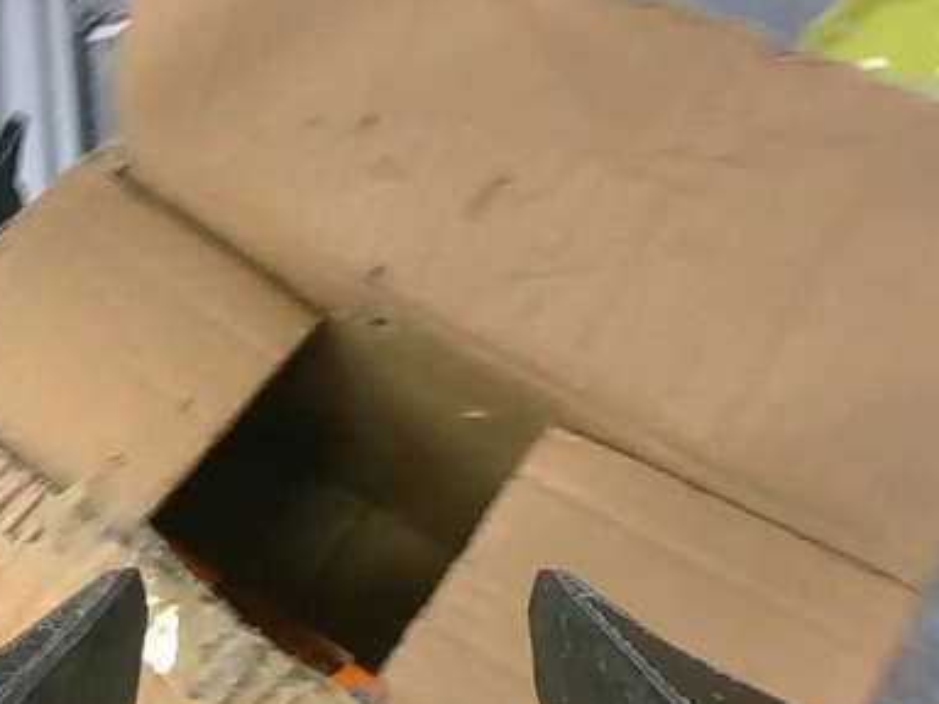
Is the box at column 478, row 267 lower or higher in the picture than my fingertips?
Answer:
higher
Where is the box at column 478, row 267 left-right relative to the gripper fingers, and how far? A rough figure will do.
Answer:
right by 36 mm
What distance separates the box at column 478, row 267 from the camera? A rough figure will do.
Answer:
246 mm
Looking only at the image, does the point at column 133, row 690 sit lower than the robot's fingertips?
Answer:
yes
